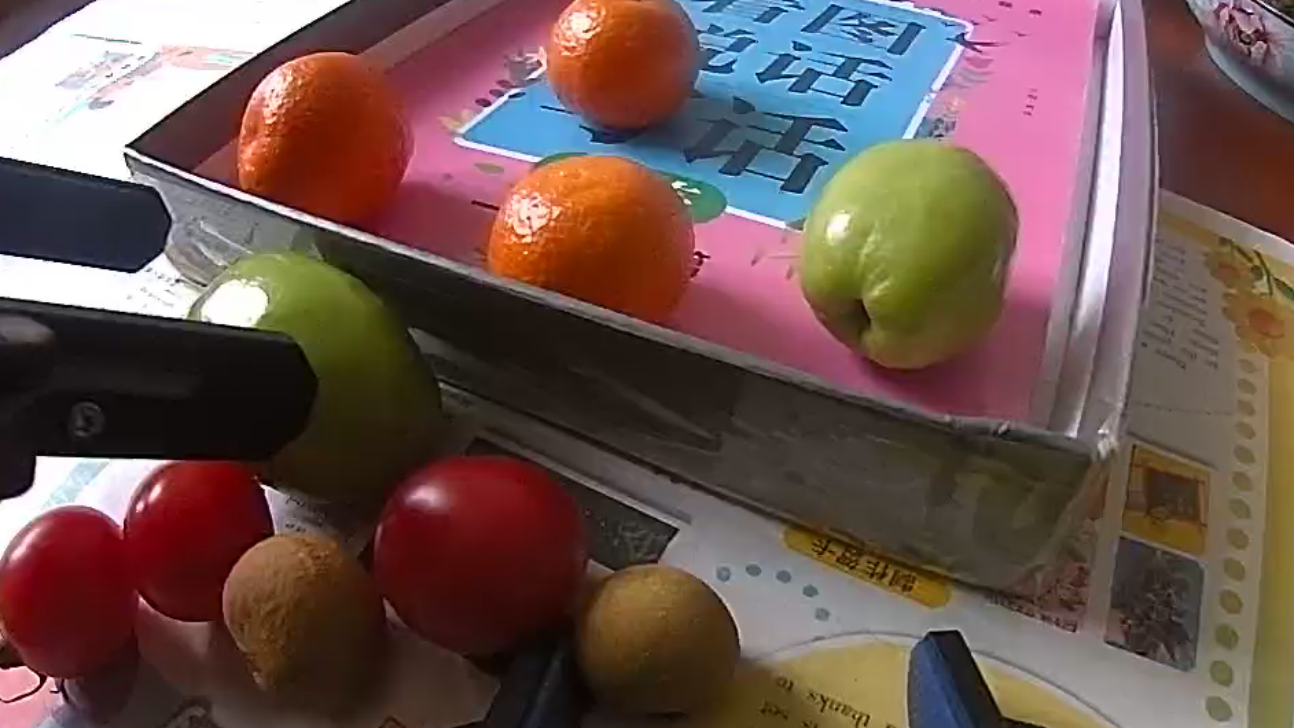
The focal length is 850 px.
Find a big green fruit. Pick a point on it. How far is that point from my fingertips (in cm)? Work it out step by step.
Where the fingertips would meet: at (754, 665), depth ≈ 12.9 cm
Big green fruit: at (912, 227), depth ≈ 13.6 cm
Ahead = object depth − fingertip depth = 13.6 − 12.9 = 0.7 cm
Right of the fingertips ≈ 2.6 cm
Down from the fingertips ≈ -7.1 cm
Distance = √(ahead² + right² + down²) = √(0.7² + 2.6² + (-7.1)²) = 7.6 cm
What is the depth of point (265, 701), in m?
0.119
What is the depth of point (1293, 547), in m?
0.154
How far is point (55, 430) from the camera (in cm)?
7.1
